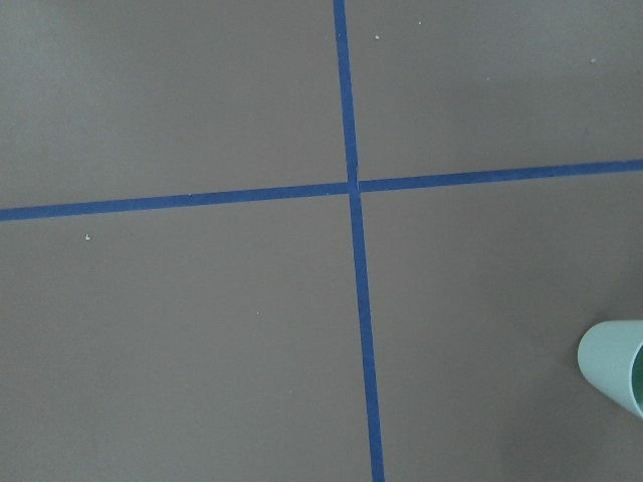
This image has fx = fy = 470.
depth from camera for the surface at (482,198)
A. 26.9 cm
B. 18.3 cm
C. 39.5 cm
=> C
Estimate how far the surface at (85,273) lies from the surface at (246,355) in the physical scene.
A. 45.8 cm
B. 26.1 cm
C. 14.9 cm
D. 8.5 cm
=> C
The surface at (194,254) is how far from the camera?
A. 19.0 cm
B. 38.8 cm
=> B
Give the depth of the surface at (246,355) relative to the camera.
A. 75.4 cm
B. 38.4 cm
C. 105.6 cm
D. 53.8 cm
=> B
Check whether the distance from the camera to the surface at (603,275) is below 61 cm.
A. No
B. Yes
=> B
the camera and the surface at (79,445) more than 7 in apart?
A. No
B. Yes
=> B
